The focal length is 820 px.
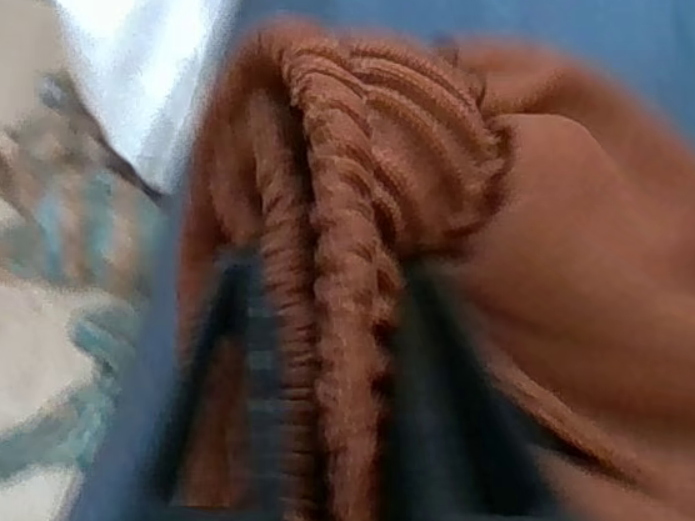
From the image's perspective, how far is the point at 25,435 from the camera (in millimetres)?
794

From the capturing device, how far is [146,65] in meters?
0.701

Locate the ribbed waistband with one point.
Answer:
(345,201)

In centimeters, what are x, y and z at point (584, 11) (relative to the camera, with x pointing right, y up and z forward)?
(9.9, 10.6, 36.5)

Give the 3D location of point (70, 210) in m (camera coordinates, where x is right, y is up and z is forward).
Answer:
(-0.304, 0.055, 0.863)

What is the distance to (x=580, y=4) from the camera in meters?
0.367

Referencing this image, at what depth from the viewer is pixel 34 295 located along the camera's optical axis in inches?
34.14

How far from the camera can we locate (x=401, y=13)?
0.351m

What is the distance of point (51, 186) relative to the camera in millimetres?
879

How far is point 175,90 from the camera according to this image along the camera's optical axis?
716 mm

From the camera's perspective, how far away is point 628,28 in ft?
1.199

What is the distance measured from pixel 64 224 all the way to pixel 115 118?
0.538ft
